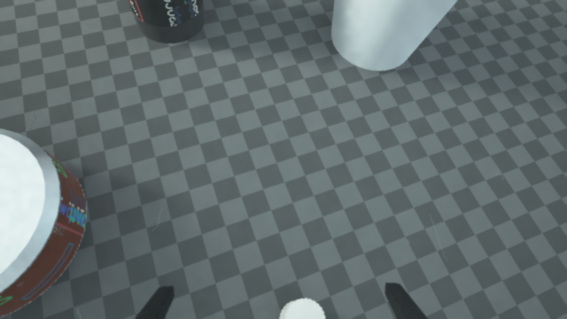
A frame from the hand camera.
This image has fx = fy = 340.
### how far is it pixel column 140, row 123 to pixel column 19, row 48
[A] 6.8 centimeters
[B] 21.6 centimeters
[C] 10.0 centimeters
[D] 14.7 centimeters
C

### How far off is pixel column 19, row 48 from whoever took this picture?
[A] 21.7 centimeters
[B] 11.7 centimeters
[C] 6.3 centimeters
A

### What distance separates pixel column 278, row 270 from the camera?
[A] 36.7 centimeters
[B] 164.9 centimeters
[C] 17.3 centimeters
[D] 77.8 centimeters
C

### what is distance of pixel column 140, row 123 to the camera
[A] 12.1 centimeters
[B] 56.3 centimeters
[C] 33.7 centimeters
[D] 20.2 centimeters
D

